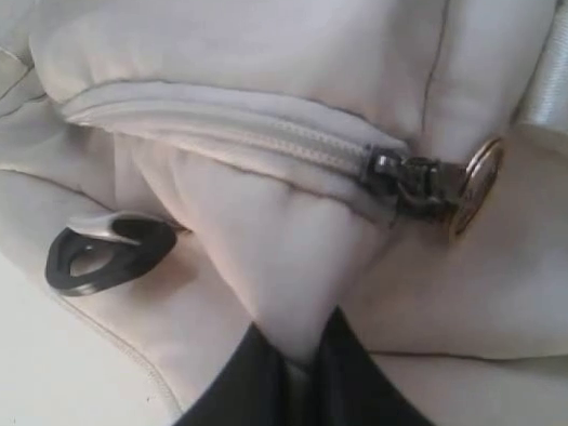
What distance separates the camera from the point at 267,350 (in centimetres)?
9.5

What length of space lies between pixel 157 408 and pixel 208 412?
0.340 m

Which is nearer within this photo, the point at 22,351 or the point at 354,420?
the point at 354,420

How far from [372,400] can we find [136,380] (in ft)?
1.152

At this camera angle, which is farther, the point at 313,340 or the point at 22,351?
the point at 22,351

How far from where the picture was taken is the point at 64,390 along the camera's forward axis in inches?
16.71

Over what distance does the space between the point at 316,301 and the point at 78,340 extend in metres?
0.359

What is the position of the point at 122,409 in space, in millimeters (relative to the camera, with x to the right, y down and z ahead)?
(-119, 145, 401)

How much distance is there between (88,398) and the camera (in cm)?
41.4

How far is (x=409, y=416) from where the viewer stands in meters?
0.074

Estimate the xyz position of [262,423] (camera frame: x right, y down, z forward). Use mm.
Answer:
(-3, 29, 75)

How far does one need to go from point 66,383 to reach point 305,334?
1.255 ft

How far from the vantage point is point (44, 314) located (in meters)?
0.434

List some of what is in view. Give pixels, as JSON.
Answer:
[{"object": "dark metal slider", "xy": [408, 175]}, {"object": "black D-ring", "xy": [110, 254]}, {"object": "round brass-toned disc", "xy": [477, 186]}, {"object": "grey coil zipper", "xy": [273, 138]}]

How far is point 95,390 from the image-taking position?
411 mm

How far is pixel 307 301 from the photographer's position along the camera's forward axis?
111 mm

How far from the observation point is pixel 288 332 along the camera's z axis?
3.98 inches
